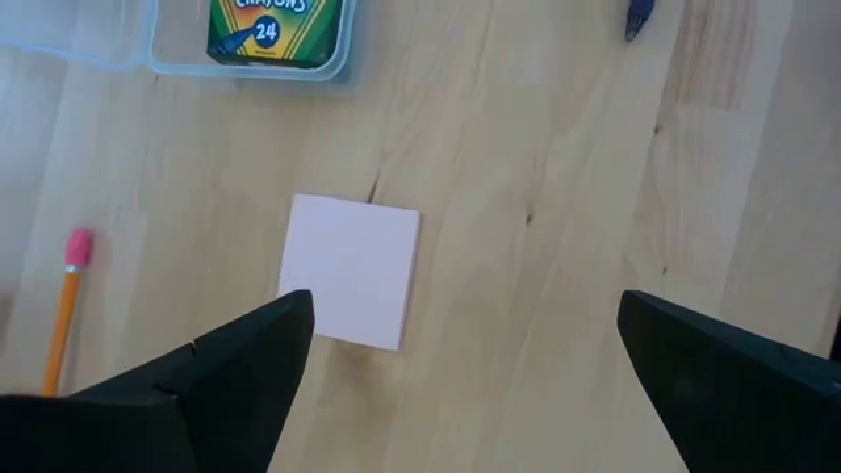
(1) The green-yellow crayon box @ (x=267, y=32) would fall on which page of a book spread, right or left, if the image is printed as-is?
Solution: Left
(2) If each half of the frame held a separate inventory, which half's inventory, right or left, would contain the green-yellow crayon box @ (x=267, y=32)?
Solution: Left
